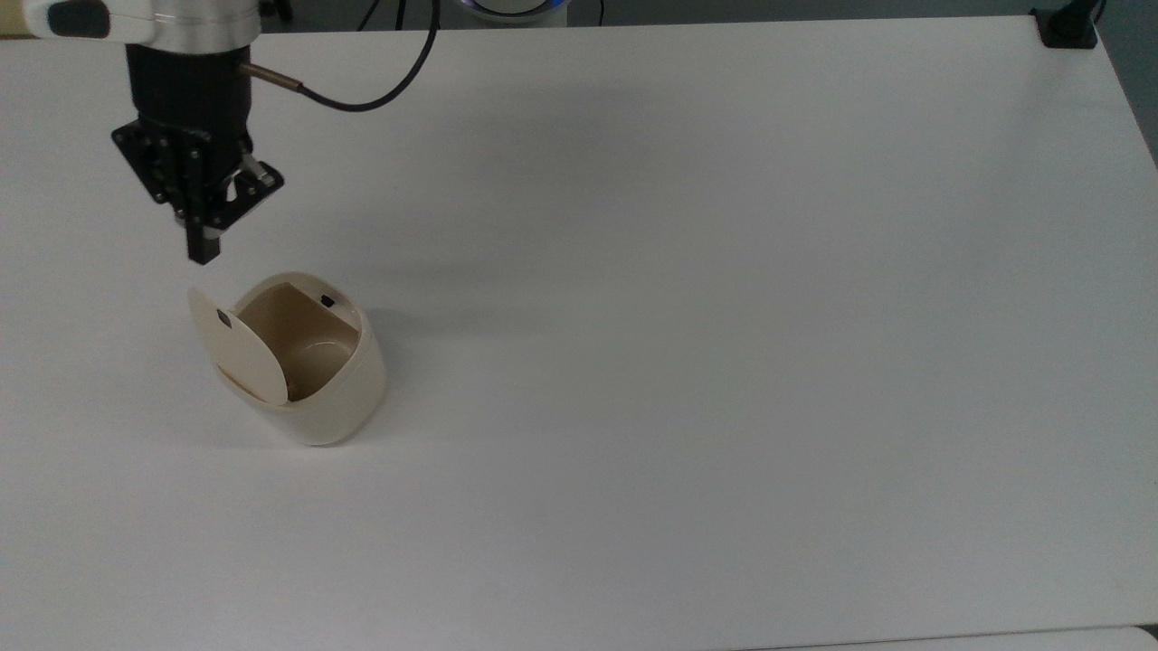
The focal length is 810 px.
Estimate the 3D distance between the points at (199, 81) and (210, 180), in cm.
8.3
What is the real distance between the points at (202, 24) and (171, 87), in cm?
5.0
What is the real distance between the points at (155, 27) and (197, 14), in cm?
2.6
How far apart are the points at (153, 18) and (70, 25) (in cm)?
4.4
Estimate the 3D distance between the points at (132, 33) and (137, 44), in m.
0.037
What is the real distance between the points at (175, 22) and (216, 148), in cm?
9.7
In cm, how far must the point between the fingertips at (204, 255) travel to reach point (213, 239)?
2.8
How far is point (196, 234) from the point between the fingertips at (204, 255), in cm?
3.0
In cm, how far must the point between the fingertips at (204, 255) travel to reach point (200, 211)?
5.4
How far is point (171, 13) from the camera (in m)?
0.468
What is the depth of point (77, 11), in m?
0.456
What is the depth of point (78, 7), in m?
0.454
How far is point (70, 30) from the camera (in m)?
0.460
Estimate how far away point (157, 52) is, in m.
0.503
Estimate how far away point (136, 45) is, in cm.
50.4
